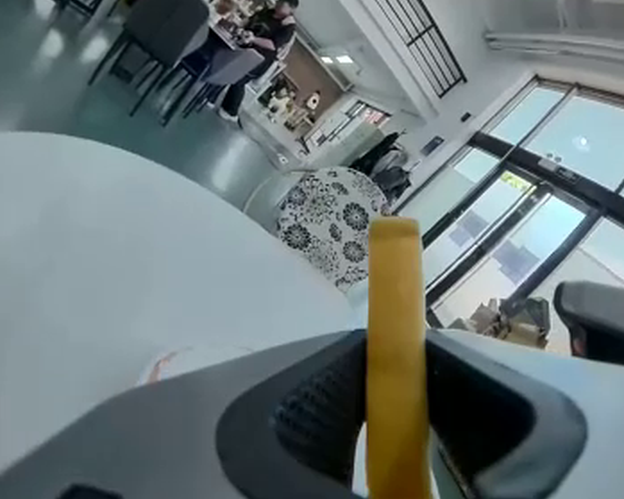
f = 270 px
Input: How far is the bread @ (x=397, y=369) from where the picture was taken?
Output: Around 0.10 m
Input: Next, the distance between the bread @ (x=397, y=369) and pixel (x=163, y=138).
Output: Around 2.00 m
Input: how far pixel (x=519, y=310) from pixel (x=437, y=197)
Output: Around 2.33 m
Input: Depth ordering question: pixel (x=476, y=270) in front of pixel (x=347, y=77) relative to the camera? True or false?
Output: True
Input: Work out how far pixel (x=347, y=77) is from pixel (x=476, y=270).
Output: Around 4.85 m
